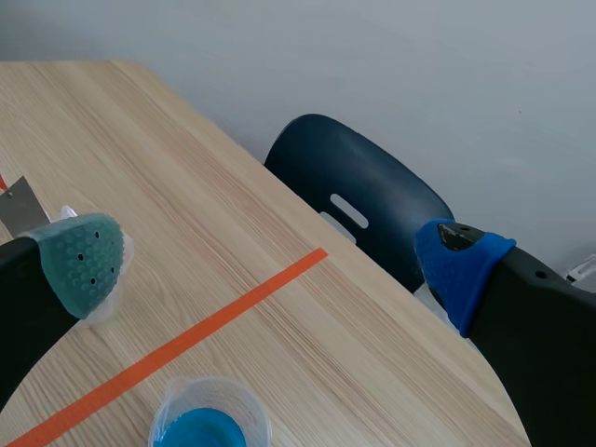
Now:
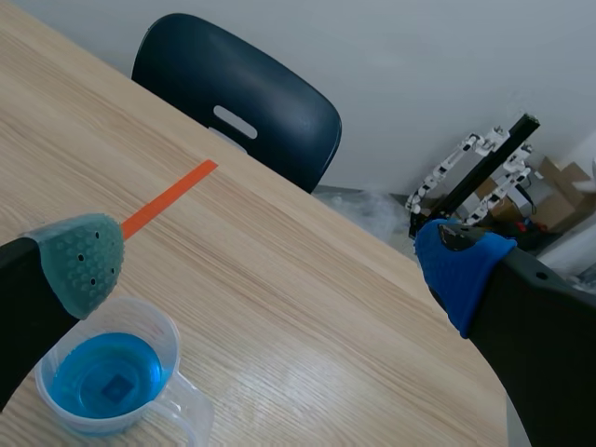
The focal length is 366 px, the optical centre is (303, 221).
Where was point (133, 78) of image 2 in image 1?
[265, 165]
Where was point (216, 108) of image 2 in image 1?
[333, 196]
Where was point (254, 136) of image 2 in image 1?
[365, 226]
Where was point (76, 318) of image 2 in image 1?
on the gripper
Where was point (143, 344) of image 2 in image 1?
[235, 426]
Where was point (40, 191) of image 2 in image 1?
[179, 260]
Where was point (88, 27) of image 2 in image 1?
[238, 116]
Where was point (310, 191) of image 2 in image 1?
[413, 291]
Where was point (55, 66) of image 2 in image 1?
[210, 154]
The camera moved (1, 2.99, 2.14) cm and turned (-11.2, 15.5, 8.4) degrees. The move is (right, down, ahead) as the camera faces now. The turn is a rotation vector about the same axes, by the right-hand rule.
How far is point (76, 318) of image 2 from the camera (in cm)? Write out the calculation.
Match in image 1: it moves with the camera, so can't triangulate
Depth by eye ≈ 9.4 cm
